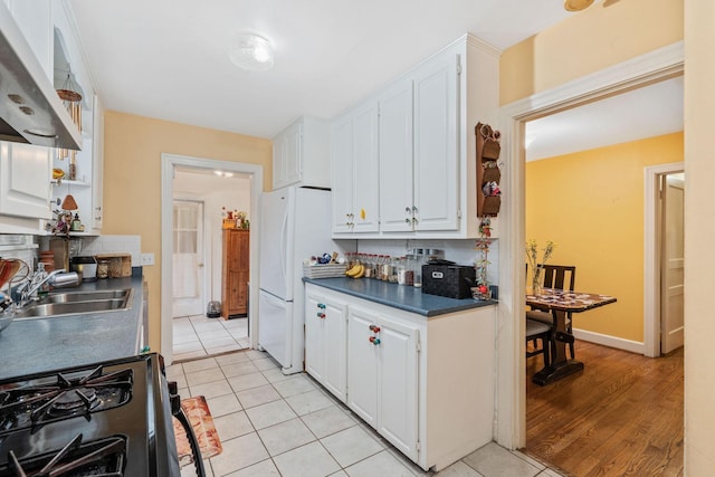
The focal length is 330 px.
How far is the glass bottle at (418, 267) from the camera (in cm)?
255.3
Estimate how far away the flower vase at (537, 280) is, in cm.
339.5
